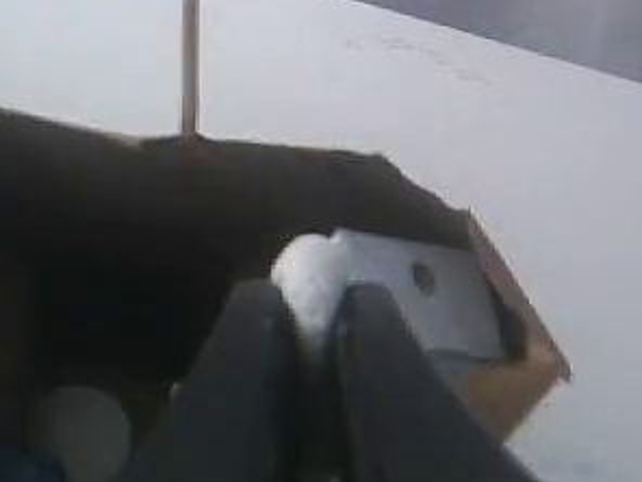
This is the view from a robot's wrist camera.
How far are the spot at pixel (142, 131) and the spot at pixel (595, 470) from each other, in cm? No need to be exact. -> 30 centimeters
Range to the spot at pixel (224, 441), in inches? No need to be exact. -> 3 inches
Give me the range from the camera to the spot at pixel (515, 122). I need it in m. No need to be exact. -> 0.63 meters
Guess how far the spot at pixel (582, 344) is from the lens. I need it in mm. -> 542 millimeters
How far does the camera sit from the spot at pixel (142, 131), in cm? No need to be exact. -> 62 centimeters
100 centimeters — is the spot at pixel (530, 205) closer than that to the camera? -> yes
